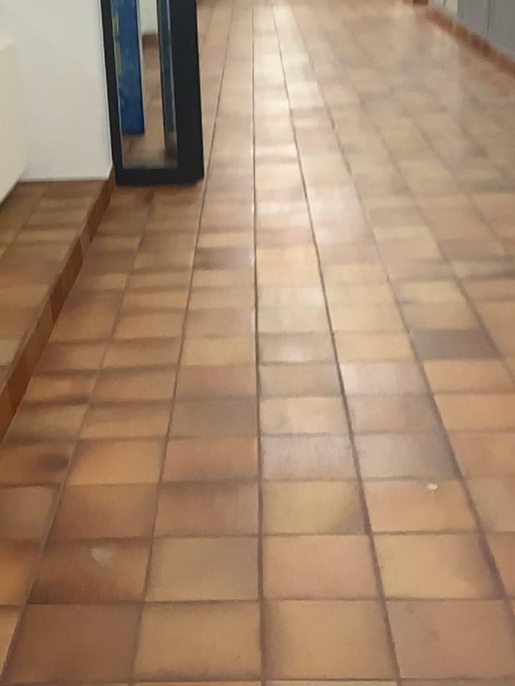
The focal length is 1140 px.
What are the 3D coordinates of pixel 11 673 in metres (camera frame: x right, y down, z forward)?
(-0.46, 0.62, 2.14)

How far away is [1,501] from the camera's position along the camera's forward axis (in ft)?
9.00

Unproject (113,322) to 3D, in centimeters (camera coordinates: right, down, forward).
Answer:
(-48, -7, 380)

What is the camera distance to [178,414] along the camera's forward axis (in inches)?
125

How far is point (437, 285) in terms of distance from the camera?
4027 mm

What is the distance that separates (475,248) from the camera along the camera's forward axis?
4.40 meters

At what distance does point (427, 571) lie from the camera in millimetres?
2417

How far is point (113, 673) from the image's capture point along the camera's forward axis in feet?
7.02

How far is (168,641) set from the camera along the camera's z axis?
2226 mm

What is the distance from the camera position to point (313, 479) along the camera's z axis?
2796mm

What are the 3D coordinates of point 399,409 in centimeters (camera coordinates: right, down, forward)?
(38, 18, 313)

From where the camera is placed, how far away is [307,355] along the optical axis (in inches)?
138
